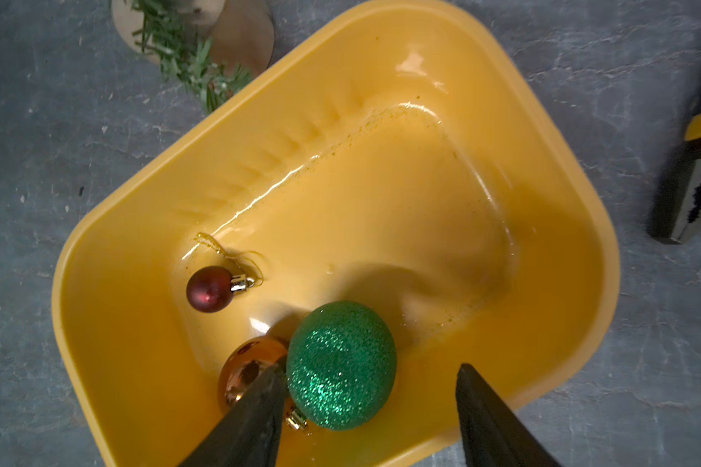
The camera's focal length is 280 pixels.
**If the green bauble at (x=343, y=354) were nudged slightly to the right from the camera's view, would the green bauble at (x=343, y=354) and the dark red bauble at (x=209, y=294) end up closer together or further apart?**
further apart

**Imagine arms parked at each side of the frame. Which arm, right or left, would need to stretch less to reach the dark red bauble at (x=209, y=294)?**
left

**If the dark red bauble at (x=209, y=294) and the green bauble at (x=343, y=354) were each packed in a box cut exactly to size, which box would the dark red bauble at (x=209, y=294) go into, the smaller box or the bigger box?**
the smaller box

